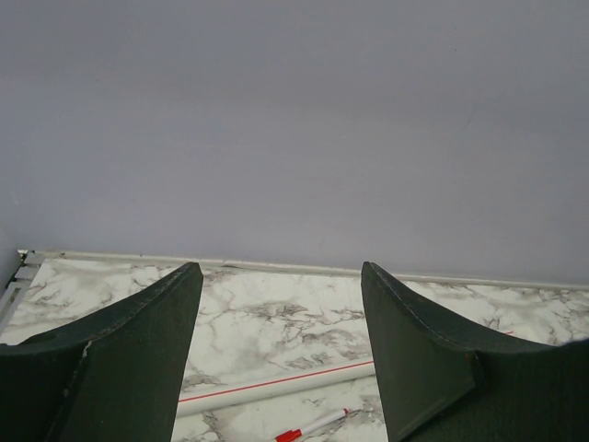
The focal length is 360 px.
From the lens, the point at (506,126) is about 46.7 centimetres away.
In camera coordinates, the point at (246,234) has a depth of 60.2 centimetres.
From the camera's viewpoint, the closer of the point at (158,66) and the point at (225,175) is the point at (158,66).
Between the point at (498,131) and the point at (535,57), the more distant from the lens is the point at (498,131).
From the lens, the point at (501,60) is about 40.4 centimetres away.
